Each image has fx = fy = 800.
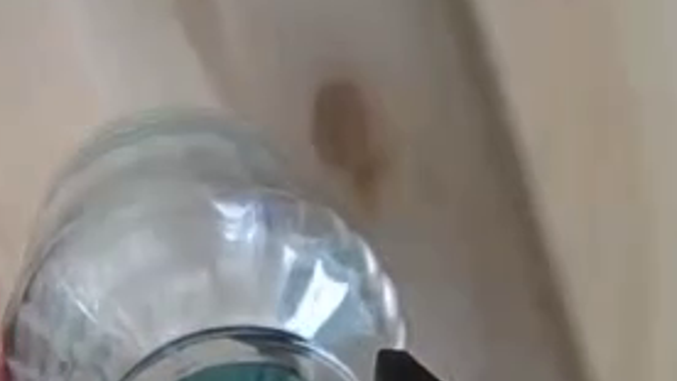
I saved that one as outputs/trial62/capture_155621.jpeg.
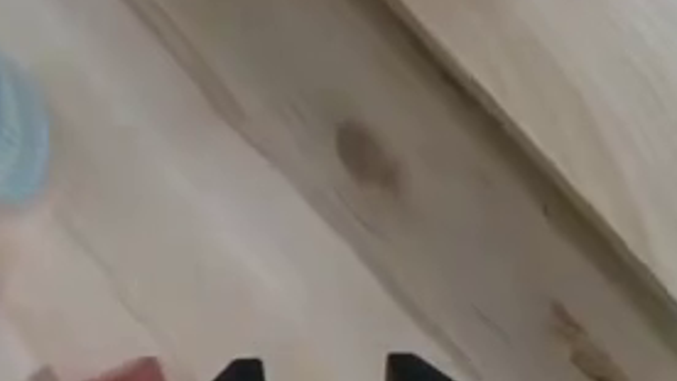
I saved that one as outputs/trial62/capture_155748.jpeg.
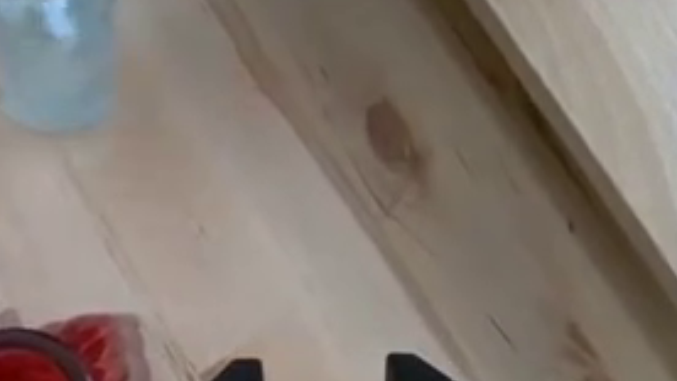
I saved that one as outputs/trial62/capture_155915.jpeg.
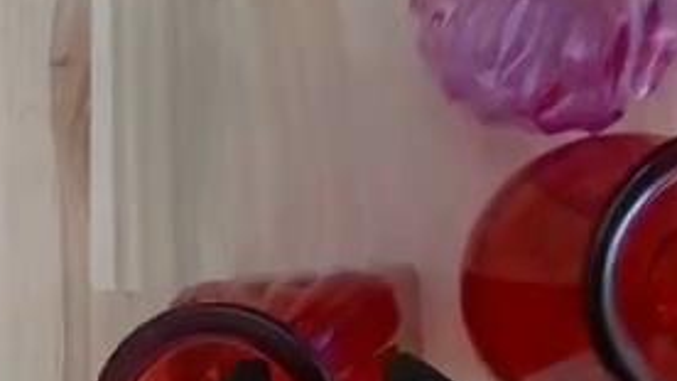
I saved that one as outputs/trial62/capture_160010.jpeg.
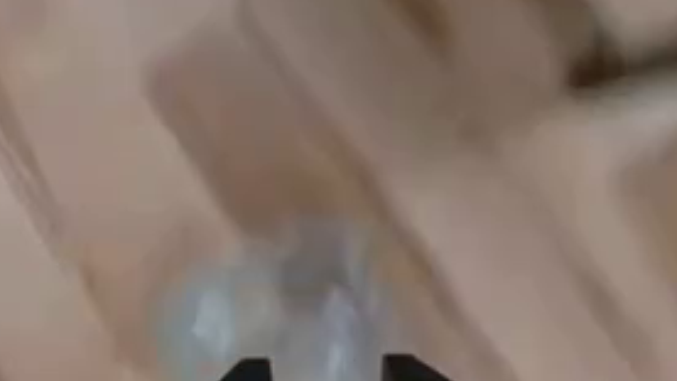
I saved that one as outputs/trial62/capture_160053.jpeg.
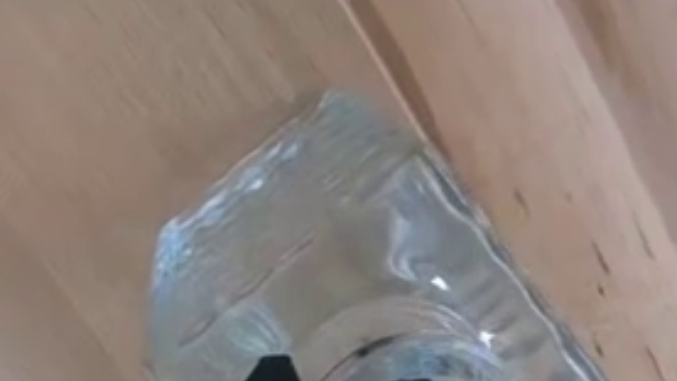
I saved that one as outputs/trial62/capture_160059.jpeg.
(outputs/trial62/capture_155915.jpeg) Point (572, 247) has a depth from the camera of 12.6 inches.
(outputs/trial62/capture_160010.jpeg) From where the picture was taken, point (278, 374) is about 4.1 inches away.
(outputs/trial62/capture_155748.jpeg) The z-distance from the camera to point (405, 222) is 13.1 inches.
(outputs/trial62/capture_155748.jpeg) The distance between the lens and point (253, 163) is 13.1 inches.
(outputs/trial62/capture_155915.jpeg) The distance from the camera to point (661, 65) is 11.5 inches.
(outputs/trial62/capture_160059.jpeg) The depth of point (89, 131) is 6.7 inches.
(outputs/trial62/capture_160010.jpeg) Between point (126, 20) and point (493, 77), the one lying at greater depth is point (126, 20).
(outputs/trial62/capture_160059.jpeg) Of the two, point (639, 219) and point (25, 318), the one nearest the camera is point (25, 318).
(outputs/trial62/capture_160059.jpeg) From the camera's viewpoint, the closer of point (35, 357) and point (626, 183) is point (35, 357).
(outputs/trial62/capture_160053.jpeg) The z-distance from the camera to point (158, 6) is 9.4 inches.
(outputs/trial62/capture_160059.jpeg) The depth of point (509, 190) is 9.3 inches.
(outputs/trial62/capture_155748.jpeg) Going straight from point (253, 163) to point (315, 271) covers 2.0 inches.
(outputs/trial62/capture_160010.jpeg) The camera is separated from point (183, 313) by 4.3 inches.
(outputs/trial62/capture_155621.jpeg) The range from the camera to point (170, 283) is 4.0 inches.
